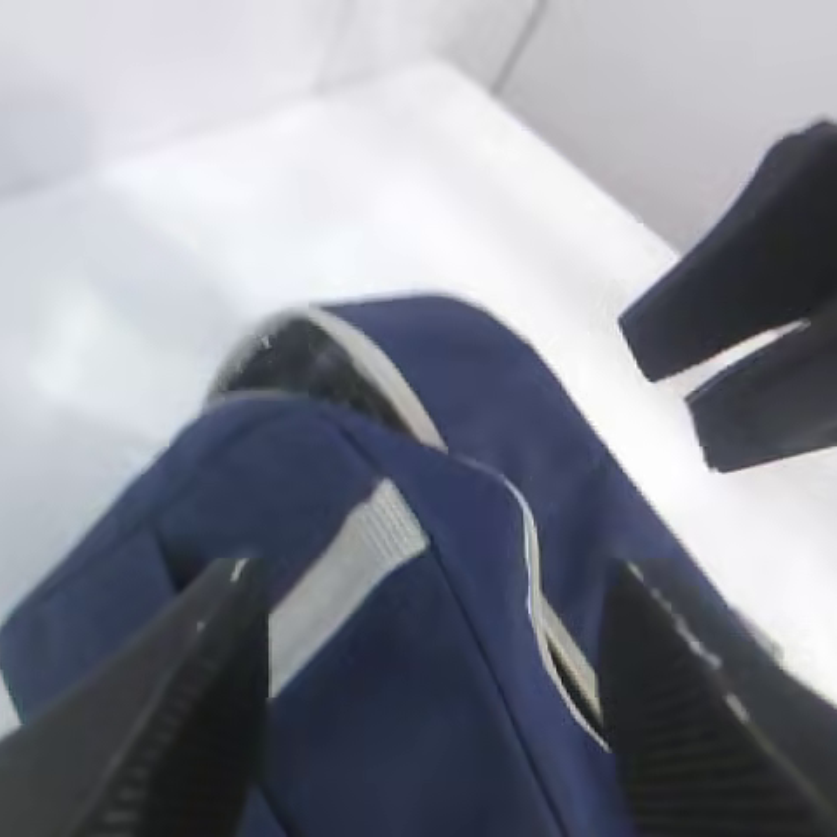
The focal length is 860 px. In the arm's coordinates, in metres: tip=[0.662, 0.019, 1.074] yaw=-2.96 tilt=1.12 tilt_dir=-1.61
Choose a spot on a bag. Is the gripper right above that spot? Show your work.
Bag: at (438, 700)
Spot straight below the gripper: below the picture
Offset right in the picture ≈ 0.038 m
Offset up in the picture ≈ 0.026 m
Picture right, in the arm's axes = (cos(yaw), sin(yaw)) = (cos(-2.96), sin(-2.96)) = (-0.984, -0.181)
Picture up, in the arm's axes = (-sin(yaw), cos(yaw)) = (0.181, -0.984)
Move = offset right × picture right + offset up × picture up = 0.038 × (-0.984, -0.181) + 0.026 × (0.181, -0.984) = (-0.033, -0.032) m
Target = tip + move = (0.662, 0.019) + (-0.033, -0.032) = (0.629, -0.013) m
Distance to move = √((-0.033)² + (-0.032)²) = 0.046 m
Lined up (within 0.02 m)? 0.046 ≥ 0.02, so no
